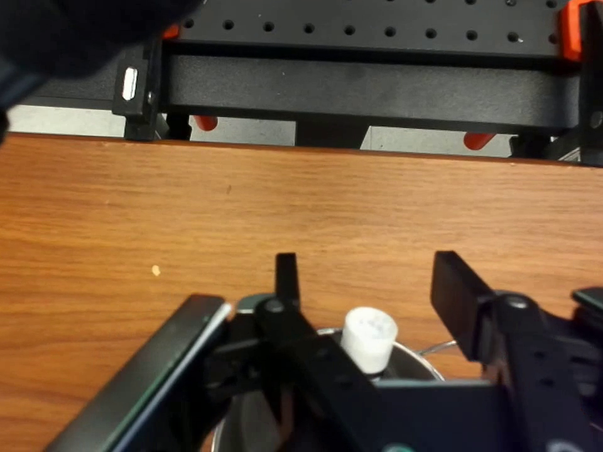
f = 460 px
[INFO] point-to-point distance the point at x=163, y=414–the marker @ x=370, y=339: 0.08 m
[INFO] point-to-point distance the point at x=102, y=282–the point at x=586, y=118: 0.29 m
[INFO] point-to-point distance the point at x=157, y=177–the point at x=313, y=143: 0.11 m
